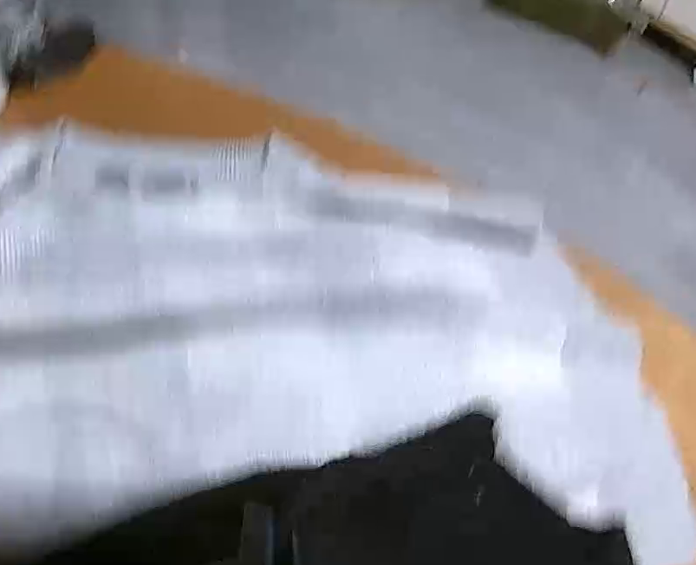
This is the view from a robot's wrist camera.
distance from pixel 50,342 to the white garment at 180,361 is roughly 6.4 centimetres
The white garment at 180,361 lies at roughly 23.5 centimetres from the camera.
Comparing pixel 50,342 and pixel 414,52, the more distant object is pixel 414,52.
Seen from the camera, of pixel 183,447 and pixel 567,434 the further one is pixel 567,434.
